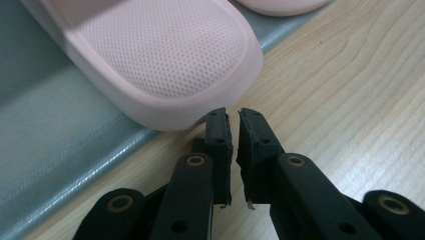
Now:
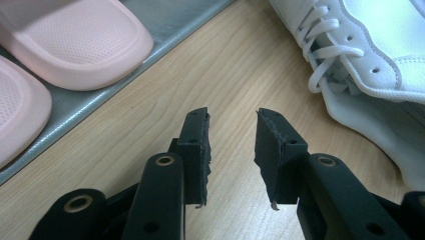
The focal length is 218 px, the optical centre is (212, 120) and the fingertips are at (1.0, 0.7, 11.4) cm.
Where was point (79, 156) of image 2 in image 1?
[271, 85]
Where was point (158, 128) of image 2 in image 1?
[353, 69]
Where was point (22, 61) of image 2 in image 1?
out of view
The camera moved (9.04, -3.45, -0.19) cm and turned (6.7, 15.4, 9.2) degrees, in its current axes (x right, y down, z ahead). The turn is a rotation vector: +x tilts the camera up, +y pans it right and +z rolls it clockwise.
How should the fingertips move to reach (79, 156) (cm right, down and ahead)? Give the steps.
In image 1: (271, 85)
Lens distortion: small
Corrected for the turn = (271, 85) rotated by (-6.7, -15.4, -9.2) degrees = (207, 108)
Shift in x = 207 - 79 = 128 px
Pixels from centre = 207 - 212 = -5 px
Depth = (focal length * move right - pixels from centre * move ahead) / shift = (218 * 9.04 - (-5) * (-0.19)) / 128 = (1970.72 - 0.95) / 128 = 1969.77 / 128 = 15.4 cm
Right of the camera = (x - centre x) * depth / focal length = (79 - 212) * 15.4 / 218 = -9.4 cm
Down from the camera = (y - centre y) * depth / focal length = (156 - 120) * 15.4 / 218 = 2.5 cm
Offset = (right, down, depth) - fingertips = (-9.4, 2.5, 15.4) - (1.0, 0.7, 11.4) = (-10.4, 1.8, 4.0) cm
Between the fingers? no
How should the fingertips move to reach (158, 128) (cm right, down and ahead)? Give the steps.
In image 1: (353, 69)
Lens distortion: small
Corrected for the turn = (353, 69) rotated by (-6.7, -15.4, -9.2) degrees = (272, 85)
Shift in x = 272 - 158 = 114 px
Pixels from centre = 272 - 212 = 60 px
Depth = (focal length * move right - pixels from centre * move ahead) / shift = (218 * 9.04 - 60 * (-0.19)) / 114 = (1970.72 - (-11.4)) / 114 = 1982.12 / 114 = 17.4 cm
Right of the camera = (x - centre x) * depth / focal length = (158 - 212) * 17.4 / 218 = -4.3 cm
Down from the camera = (y - centre y) * depth / focal length = (128 - 120) * 17.4 / 218 = 0.6 cm
Offset = (right, down, depth) - fingertips = (-4.3, 0.6, 17.4) - (1.0, 0.7, 11.4) = (-5.3, -0.1, 6.0) cm
Between the fingers? no
